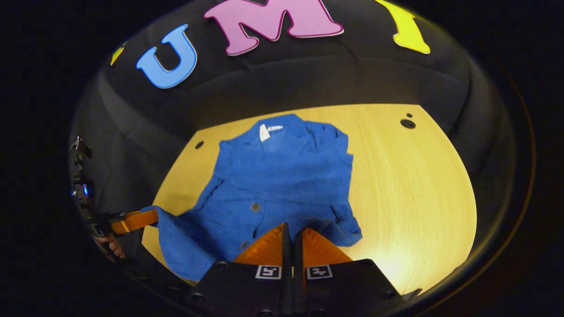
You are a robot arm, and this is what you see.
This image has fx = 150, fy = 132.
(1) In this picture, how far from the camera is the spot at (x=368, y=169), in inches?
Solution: 11.6 in
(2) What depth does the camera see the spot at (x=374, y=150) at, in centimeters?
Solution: 32.3 cm
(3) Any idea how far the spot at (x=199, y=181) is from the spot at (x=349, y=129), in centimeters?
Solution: 50.2 cm
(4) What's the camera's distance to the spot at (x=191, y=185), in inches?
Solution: 16.9 in
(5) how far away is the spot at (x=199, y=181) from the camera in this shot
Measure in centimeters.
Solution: 43.1 cm
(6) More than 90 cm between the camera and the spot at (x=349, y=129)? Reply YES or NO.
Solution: NO
